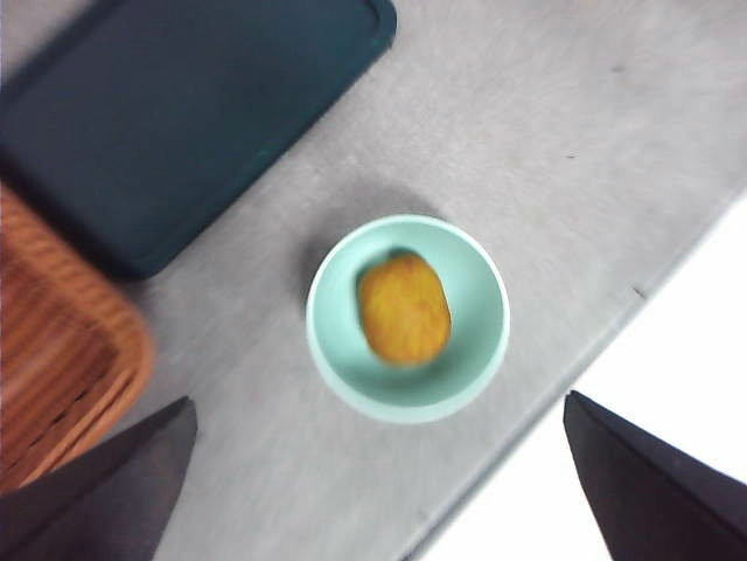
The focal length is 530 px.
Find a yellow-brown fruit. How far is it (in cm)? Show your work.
Position in the image: (405, 309)
Edge pixels: (387, 260), (421, 364)
Size in the image = √((421 - 387)² + (364 - 260)²) = 109 px
Real size ≈ 6.8 cm
Depth = focal length · real size / size in the image = 530 · 6.8 / 109 = 33.1 cm
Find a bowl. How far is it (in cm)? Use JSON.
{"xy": [333, 352], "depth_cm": 32.7}
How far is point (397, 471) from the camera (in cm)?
36.0
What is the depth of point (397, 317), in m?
0.324
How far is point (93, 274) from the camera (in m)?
0.295
